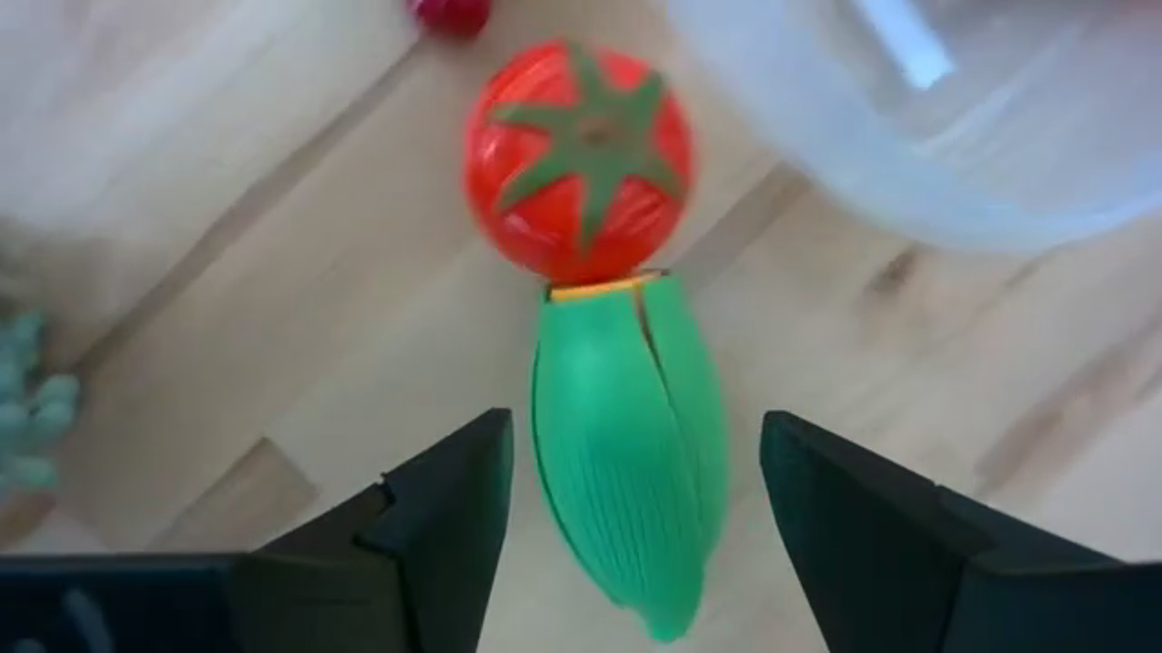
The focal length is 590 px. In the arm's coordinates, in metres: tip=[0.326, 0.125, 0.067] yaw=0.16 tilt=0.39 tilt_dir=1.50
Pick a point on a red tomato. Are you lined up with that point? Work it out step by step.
Red tomato: at (580, 160)
Going straight down, the gripper lands at: (630, 426)
Error right in the image: about -0.010 m
Error up in the image: about 0.054 m
Image right, in the arm's axes = (cos(yaw), sin(yaw)) = (cos(0.16), sin(0.16)) = (0.987, 0.159)
Image up, in the arm's axes = (-sin(yaw), cos(yaw)) = (-0.159, 0.987)
Move = error right * image right + error up * image up = -0.010 * (0.987, 0.159) + 0.054 * (-0.159, 0.987) = (-0.018, 0.052) m
Target = tip + move = (0.326, 0.125) + (-0.018, 0.052) = (0.308, 0.177) m
Distance to move = sqrt((-0.018)^2 + 0.052^2) = 0.055 m
Lined up (within 0.02 m)? 0.055 >= 0.02, so no
